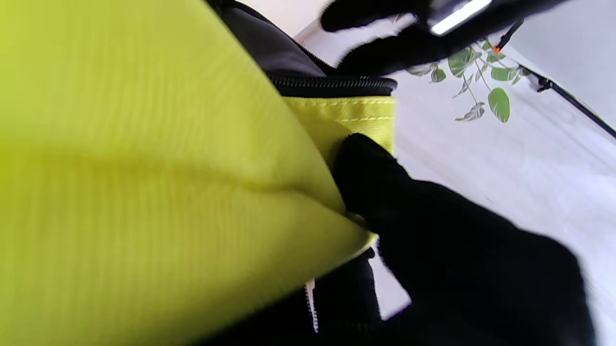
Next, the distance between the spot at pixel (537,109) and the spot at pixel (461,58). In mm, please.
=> 260 mm.
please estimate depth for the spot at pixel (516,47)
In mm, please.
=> 777 mm.
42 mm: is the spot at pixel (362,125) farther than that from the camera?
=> Yep.
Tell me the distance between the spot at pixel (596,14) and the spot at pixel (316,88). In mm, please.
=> 989 mm.
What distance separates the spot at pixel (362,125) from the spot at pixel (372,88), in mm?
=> 15 mm.
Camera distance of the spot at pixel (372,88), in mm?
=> 102 mm.
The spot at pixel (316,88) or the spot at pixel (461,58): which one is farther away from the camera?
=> The spot at pixel (461,58).
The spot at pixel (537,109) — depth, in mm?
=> 748 mm.
